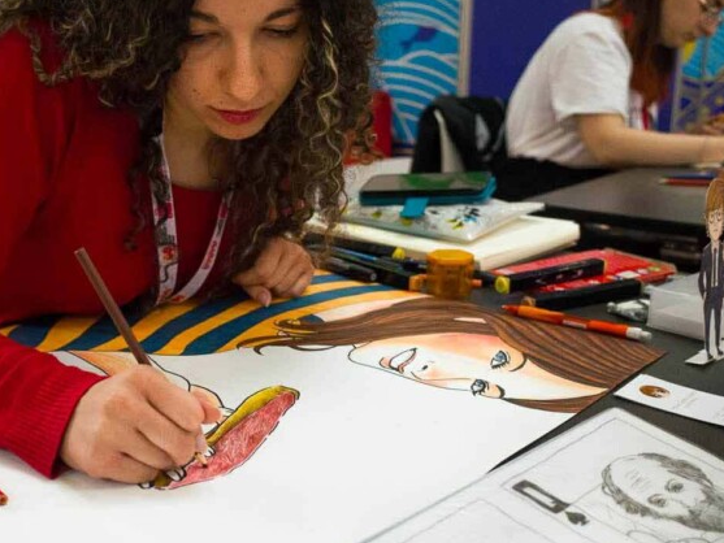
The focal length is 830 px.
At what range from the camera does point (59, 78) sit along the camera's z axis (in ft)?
2.71

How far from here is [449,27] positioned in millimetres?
3570

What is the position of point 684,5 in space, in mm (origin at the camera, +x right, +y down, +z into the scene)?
(802, -664, 2188)

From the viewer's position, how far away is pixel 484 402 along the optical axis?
744mm

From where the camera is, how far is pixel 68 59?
827 mm

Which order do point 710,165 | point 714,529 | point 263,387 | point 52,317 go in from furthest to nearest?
point 710,165, point 52,317, point 263,387, point 714,529

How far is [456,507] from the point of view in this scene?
55 centimetres

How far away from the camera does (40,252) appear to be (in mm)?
916

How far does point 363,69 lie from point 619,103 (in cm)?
129

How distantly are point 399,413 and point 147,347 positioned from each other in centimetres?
29

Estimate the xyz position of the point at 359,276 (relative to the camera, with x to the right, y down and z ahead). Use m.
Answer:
(0.00, 0.01, 1.12)

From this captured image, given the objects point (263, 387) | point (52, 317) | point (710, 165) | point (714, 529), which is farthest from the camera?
point (710, 165)

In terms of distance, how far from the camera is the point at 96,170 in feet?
2.91

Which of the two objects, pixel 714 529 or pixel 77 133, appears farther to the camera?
pixel 77 133

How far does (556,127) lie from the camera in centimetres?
226

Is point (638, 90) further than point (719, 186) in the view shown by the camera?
Yes

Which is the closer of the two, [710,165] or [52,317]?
[52,317]

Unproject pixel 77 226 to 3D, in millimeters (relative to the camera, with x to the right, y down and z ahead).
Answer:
(-315, -50, 899)

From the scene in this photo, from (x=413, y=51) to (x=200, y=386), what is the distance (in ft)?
9.90

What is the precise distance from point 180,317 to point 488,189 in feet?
2.00

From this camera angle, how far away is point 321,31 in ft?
2.95

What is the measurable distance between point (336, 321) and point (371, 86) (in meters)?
0.32

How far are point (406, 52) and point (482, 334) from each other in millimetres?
2844
